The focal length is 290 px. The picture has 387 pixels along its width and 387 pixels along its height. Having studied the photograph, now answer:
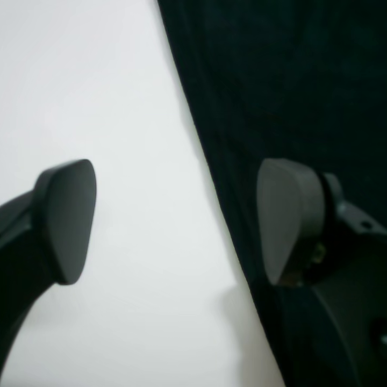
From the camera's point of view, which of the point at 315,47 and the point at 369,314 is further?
the point at 315,47

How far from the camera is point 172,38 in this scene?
0.702ft

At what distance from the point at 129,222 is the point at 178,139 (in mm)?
73

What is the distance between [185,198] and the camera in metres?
0.22

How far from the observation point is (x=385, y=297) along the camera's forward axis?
0.211ft

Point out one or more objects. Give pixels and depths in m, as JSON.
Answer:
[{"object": "t-shirt", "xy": [345, 80], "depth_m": 0.197}]

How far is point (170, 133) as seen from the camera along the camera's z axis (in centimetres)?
21.6

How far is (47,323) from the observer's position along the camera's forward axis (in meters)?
0.24

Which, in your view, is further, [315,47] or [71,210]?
[315,47]

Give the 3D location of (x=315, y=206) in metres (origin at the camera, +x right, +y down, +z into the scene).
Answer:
(0.030, 0.003, 0.073)

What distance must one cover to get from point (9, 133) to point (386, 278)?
273 mm

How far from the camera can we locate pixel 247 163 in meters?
0.21

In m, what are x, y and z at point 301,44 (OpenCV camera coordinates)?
(0.073, -0.101, 0.201)

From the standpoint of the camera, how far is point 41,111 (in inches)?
9.23

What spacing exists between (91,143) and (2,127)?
3.33 inches

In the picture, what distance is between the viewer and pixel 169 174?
0.712ft

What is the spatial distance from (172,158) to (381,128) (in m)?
0.14
